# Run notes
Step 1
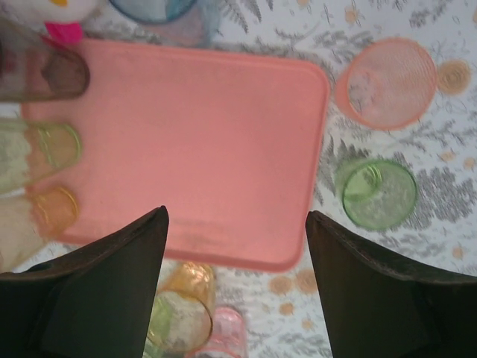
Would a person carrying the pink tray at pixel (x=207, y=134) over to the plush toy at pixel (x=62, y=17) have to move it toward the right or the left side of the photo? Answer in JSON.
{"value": "left"}
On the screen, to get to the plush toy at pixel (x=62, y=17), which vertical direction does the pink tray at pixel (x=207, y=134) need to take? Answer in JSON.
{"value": "up"}
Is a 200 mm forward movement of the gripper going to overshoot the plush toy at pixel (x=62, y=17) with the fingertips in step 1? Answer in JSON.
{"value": false}
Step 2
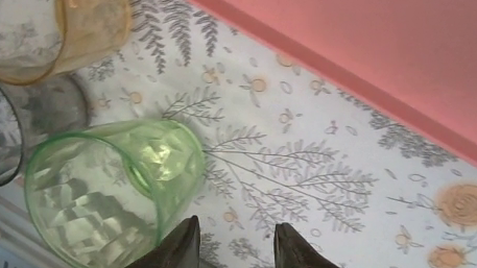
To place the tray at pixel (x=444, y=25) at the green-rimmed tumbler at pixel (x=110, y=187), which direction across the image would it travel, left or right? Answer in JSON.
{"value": "left"}
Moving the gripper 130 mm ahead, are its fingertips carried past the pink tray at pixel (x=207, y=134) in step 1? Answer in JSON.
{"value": false}
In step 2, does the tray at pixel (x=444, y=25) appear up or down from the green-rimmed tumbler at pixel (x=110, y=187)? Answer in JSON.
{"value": "up"}
